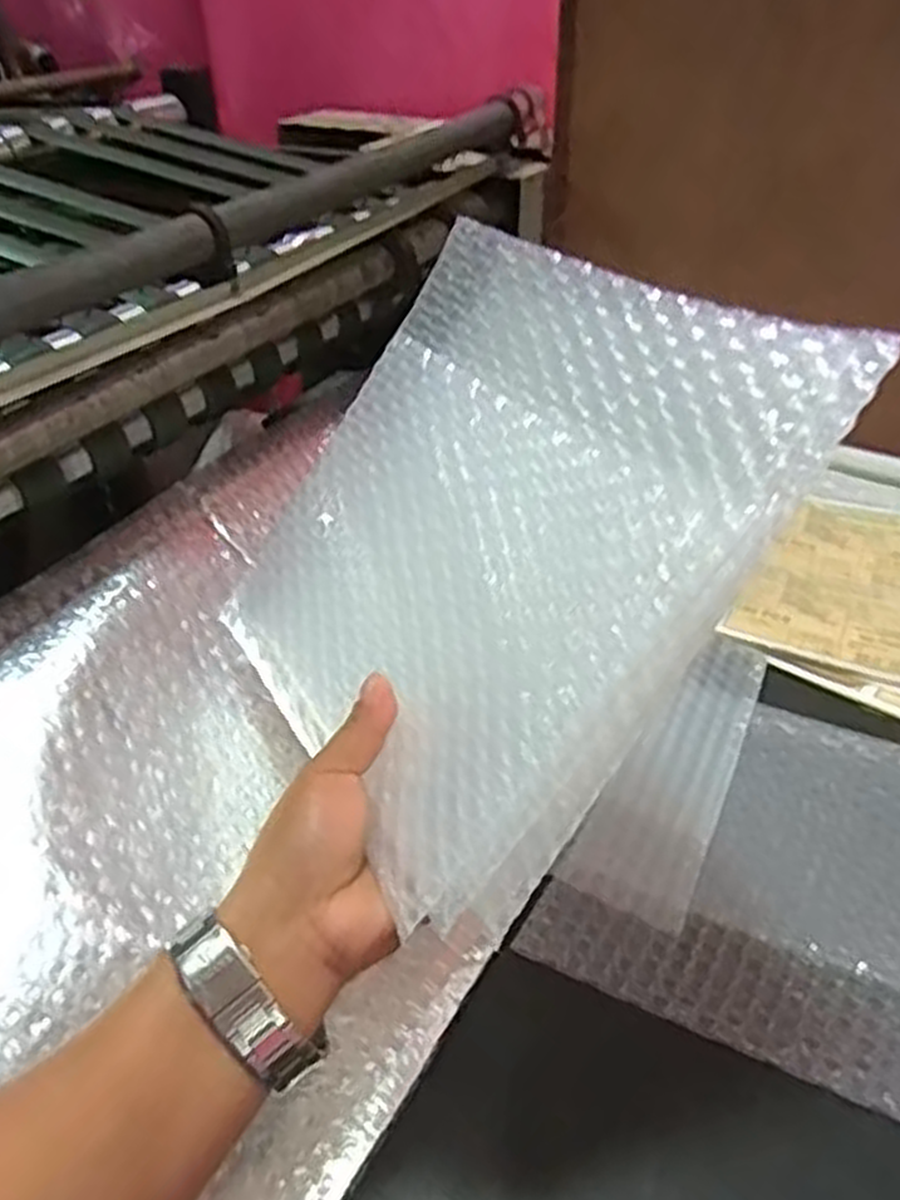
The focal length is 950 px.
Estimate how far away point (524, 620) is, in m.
0.382
